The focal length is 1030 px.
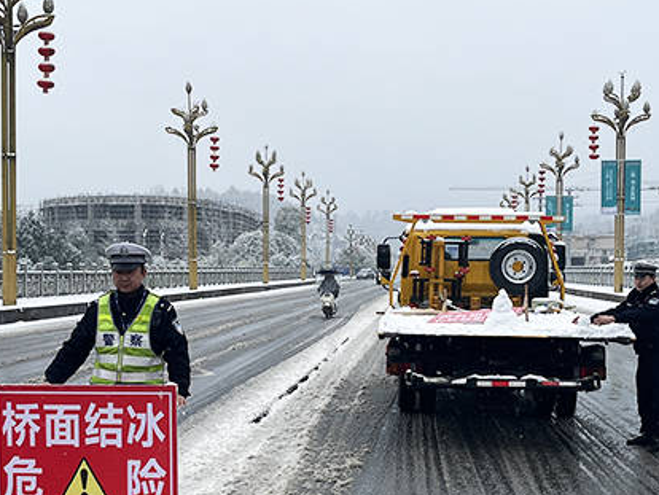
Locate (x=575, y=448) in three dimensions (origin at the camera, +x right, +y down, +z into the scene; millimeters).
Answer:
(2065, 1699, 8636)

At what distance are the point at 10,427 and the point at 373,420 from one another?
5.34m

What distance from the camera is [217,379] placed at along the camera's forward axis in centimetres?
1319

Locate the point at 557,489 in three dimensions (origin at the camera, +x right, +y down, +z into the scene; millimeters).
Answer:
(1547, 1650, 6933)

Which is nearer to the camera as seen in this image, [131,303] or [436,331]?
[131,303]

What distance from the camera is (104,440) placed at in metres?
5.01

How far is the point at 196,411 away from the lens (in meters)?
10.2

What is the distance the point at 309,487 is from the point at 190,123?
39.4 meters

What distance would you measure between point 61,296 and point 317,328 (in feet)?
70.1

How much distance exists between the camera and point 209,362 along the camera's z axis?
51.1 ft

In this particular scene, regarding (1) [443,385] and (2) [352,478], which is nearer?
(2) [352,478]

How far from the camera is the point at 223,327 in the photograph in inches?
990

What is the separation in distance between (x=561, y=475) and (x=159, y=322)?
11.5 ft

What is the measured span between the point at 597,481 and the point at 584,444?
1.60 meters

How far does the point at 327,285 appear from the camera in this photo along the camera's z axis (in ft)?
108

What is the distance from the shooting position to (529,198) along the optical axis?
80.3 meters

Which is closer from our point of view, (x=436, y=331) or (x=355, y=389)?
(x=436, y=331)

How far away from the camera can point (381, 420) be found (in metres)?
9.91

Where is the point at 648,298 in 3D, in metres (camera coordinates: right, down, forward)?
(2.84, 0.47, 9.32)

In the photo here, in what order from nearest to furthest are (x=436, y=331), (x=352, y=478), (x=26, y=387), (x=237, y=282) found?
(x=26, y=387) < (x=352, y=478) < (x=436, y=331) < (x=237, y=282)

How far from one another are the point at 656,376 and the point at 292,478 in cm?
347

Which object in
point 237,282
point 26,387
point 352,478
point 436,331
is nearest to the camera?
point 26,387

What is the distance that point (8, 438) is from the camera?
5011mm
